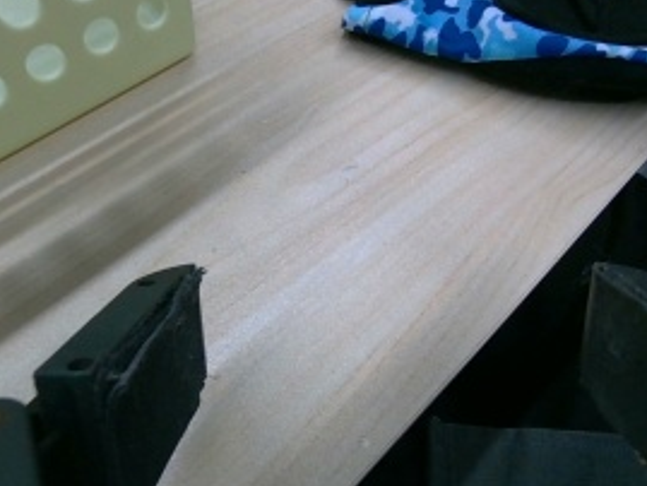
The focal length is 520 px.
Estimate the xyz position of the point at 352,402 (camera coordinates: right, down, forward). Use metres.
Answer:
(0.007, 0.036, 0.115)

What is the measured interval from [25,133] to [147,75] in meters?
0.037

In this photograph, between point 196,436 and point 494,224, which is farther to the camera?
point 494,224

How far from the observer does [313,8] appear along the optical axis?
0.180 metres

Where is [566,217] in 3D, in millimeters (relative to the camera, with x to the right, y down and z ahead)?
(69, -7, 144)

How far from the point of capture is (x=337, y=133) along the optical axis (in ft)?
0.503

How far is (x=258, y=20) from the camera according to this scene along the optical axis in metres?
0.175

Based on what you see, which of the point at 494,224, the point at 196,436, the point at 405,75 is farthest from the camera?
the point at 405,75

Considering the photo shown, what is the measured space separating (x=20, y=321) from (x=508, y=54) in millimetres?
149

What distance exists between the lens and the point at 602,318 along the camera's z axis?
86 millimetres

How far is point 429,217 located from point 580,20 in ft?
0.293

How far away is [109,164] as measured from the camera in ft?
0.466

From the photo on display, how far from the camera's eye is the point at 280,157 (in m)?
0.147

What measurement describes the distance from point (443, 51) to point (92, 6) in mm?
99

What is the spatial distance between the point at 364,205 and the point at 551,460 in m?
0.123

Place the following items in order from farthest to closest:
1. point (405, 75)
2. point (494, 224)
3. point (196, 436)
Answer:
point (405, 75) → point (494, 224) → point (196, 436)

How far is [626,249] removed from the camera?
0.242m

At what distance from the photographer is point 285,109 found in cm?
15.6

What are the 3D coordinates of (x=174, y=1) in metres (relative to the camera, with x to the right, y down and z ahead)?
(-0.041, -0.066, 0.147)

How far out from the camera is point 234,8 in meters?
0.177

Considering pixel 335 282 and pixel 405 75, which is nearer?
pixel 335 282

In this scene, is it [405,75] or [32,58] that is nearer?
[32,58]
